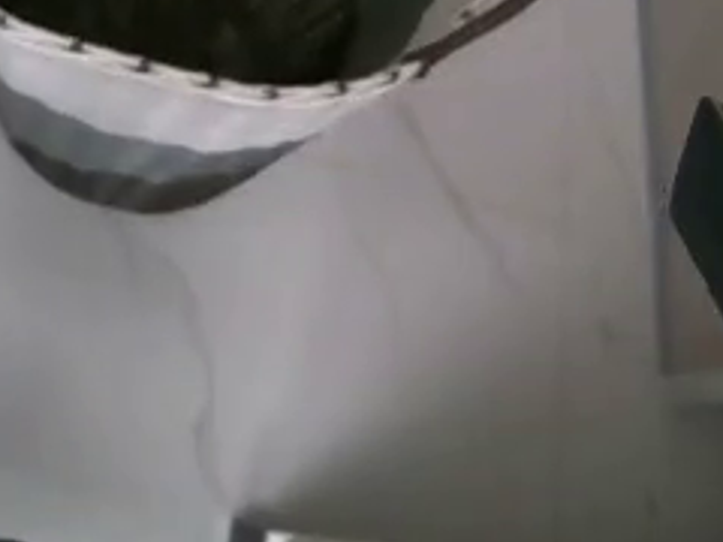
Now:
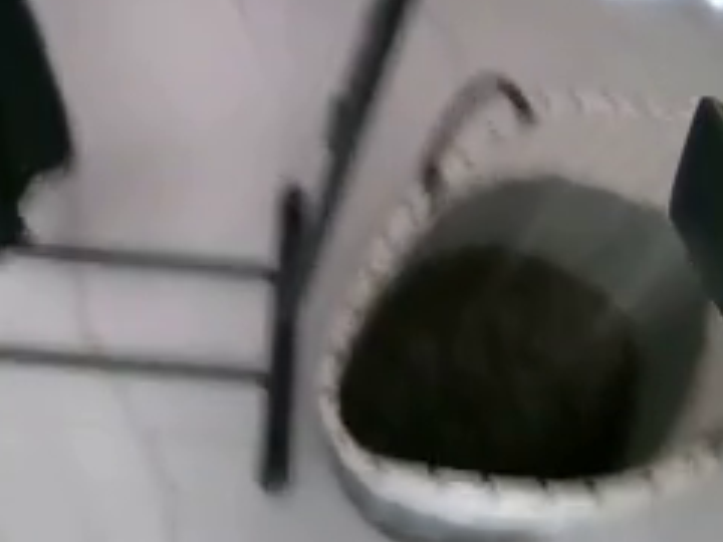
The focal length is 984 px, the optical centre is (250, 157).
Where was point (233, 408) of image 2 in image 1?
out of view
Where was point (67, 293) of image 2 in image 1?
out of view
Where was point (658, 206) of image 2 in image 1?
out of view
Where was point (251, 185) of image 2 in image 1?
out of view
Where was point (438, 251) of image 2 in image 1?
out of view
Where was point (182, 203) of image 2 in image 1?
out of view
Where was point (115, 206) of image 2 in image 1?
out of view
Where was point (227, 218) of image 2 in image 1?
out of view
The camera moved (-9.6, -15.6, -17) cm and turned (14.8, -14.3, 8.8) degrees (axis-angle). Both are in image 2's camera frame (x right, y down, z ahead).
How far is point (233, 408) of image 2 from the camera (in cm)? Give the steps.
In image 1: out of view, so can't triangulate
Depth ≈ 120.3 cm
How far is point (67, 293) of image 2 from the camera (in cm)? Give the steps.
In image 1: out of view, so can't triangulate
Depth ≈ 125.4 cm
